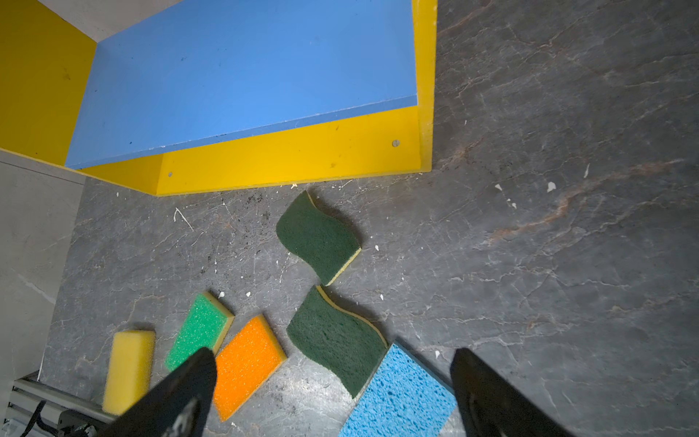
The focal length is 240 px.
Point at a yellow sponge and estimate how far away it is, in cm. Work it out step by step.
Location: (134, 343)
Edges: (108, 369), (150, 375)
Size in the image = √((150 - 108)² + (375 - 369)²) = 42 px
Real size ≈ 7.1 cm
Distance from the camera = focal length · real size / size in the image = 240 · 7.1 / 42 = 40.6 cm
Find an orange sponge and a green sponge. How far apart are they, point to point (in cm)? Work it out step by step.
Orange sponge: at (248, 360), depth ≈ 32.5 cm
Green sponge: at (311, 234), depth ≈ 32.3 cm
Offset in the image plane ≈ 17.7 cm
Depth offset = 32.5 - 32.3 = 0.2 cm
Straight-line distance = √(offset in the image plane² + depth offset²) = √(17.7² + 0.2²) = 17.7 cm
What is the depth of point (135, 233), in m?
0.496
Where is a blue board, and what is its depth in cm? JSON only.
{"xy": [222, 70], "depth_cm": 26.7}
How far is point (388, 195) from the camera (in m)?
0.321
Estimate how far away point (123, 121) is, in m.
0.321
